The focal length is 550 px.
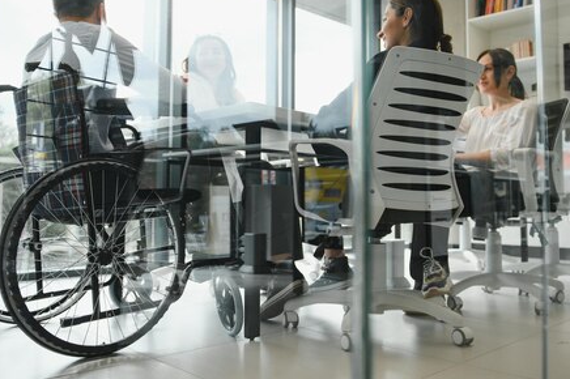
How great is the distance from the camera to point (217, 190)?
5.03ft

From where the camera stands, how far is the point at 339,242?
1343mm

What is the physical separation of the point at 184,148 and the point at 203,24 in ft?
1.14

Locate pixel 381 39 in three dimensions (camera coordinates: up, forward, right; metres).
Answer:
(0.20, 0.74, 0.13)

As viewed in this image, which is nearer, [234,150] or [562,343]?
[562,343]

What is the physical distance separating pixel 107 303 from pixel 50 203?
1.08ft

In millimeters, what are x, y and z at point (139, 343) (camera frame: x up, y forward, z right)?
(-443, 1582, -422)

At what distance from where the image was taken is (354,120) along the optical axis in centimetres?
64

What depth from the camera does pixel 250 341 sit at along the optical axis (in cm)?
152

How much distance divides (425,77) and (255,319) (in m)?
0.80

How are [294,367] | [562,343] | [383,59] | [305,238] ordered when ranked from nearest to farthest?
[562,343] → [383,59] → [294,367] → [305,238]

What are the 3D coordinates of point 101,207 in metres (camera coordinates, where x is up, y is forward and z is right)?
(-0.05, 1.54, -0.52)

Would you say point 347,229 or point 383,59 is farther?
point 347,229

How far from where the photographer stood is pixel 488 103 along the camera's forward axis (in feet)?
2.92

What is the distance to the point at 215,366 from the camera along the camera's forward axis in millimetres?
1366

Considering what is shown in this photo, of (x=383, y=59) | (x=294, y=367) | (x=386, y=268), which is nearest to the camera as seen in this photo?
(x=383, y=59)

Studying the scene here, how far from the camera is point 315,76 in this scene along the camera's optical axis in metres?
1.28

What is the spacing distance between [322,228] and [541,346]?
0.82 m

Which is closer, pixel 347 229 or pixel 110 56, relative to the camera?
pixel 347 229

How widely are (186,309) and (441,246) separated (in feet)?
2.43

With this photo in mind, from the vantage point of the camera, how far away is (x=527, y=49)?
2.41ft

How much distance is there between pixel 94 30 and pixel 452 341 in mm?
1250

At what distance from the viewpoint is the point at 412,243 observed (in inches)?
53.7
